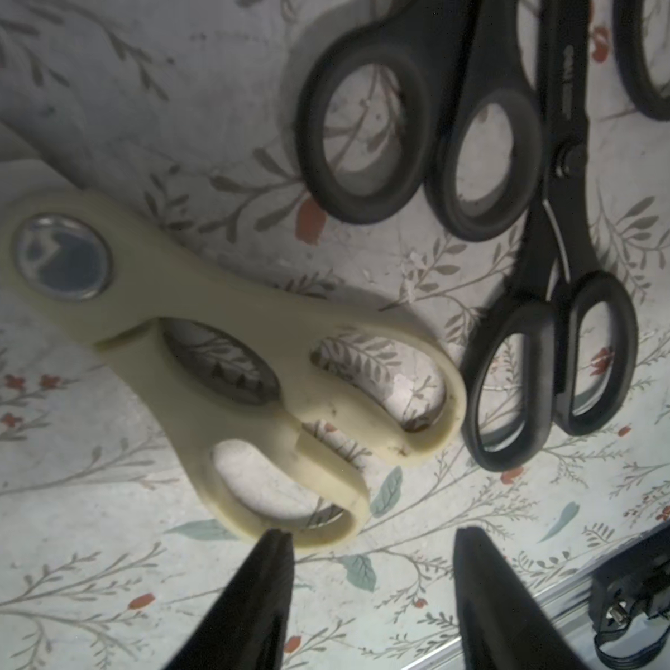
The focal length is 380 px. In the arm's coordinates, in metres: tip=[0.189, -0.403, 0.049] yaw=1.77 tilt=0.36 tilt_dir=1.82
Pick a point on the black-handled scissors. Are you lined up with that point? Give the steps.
Black-handled scissors: pixel (445, 45)
Spot straight below the gripper: (340, 470)
Error right in the picture ≈ 0.028 m
Error up in the picture ≈ 0.104 m
Picture right, in the arm's axes = (cos(yaw), sin(yaw)) = (cos(1.77), sin(1.77)) = (-0.198, 0.980)
Picture up, in the arm's axes = (-sin(yaw), cos(yaw)) = (-0.980, -0.198)
Move = error right × picture right + error up × picture up = 0.028 × (-0.198, 0.980) + 0.104 × (-0.980, -0.198) = (-0.107, 0.007) m
Goal = tip + move = (0.189, -0.403) + (-0.107, 0.007) = (0.082, -0.396) m
Length of the move = √((-0.107)² + 0.007²) = 0.107 m
Lined up (within 0.02 m)? 0.107 ≥ 0.02, so no
